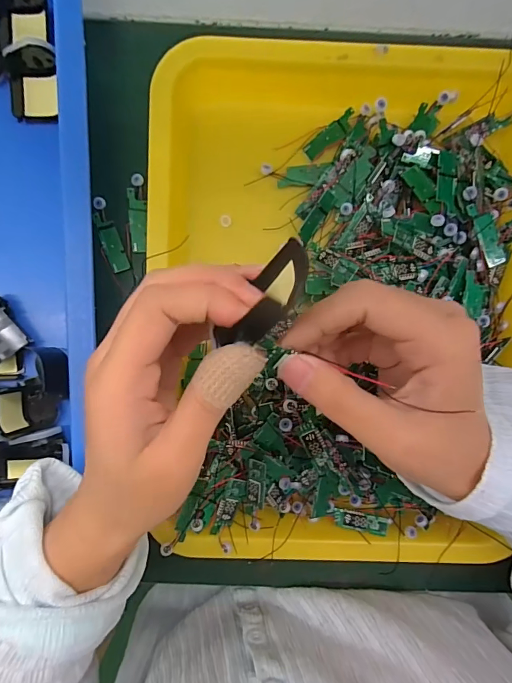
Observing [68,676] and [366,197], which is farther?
[366,197]

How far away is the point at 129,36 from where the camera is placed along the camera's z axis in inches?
11.73

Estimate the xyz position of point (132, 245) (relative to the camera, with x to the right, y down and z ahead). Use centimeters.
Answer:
(-8.7, -6.6, 29.3)

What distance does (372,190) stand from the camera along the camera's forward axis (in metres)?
0.289

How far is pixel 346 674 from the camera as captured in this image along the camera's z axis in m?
0.216

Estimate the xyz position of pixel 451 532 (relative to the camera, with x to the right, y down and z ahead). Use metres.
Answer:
(0.131, 0.129, 0.267)

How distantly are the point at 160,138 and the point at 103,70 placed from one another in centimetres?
8.0

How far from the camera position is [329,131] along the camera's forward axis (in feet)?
0.972

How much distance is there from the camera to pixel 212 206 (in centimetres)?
29.0

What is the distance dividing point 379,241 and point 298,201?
6.2cm

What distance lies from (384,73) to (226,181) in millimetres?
122

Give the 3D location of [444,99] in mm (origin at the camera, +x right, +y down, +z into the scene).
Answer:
(124, -157, 283)

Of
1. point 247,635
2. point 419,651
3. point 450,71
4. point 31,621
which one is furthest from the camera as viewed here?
point 450,71

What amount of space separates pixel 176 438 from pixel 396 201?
9.31 inches

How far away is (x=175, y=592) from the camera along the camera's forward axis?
0.341m

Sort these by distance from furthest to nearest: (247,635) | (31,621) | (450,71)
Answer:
(450,71) → (247,635) → (31,621)

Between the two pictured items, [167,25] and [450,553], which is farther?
[167,25]

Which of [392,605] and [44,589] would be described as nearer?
[44,589]

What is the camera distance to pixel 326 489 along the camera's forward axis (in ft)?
0.868

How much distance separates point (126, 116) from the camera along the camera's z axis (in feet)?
0.975

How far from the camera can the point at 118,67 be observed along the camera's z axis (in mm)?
297

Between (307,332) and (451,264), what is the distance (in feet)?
0.542

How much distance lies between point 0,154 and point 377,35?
275mm
